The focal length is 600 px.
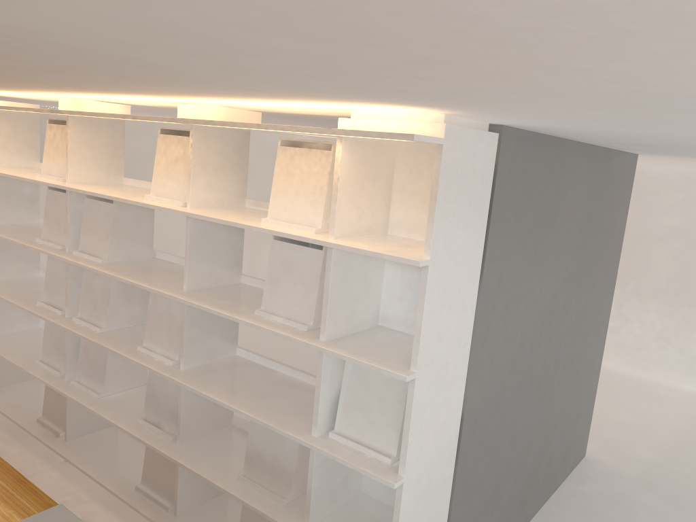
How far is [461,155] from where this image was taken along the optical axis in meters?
1.70

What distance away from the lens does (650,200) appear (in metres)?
5.07

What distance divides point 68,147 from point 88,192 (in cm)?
38

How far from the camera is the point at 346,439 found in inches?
76.5

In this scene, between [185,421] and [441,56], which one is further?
[185,421]

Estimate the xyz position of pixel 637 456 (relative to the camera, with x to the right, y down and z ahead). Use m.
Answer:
(1.80, 1.21, 3.75)

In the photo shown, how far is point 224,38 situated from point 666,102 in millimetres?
692

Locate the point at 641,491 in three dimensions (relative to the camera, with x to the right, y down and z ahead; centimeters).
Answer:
(163, 127, 334)

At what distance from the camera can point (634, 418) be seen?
170 inches

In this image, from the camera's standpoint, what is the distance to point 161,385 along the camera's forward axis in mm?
2612

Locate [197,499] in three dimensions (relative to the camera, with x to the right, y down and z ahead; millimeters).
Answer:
(-658, 1040, 2632)

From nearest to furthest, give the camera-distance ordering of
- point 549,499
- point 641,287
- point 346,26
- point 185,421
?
point 346,26 → point 185,421 → point 549,499 → point 641,287

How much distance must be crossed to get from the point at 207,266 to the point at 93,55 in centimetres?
147

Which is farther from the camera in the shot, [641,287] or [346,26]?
[641,287]

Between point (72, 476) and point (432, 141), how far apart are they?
253 cm

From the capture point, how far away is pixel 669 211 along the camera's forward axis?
16.4 ft

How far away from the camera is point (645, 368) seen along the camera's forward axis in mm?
5217

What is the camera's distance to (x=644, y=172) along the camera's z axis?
508 cm

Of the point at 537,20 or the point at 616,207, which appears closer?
the point at 537,20

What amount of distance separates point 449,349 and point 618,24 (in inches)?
57.6

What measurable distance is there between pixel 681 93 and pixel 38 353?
3407 millimetres

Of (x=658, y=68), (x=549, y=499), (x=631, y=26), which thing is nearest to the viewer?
(x=631, y=26)

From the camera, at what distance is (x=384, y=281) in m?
2.13
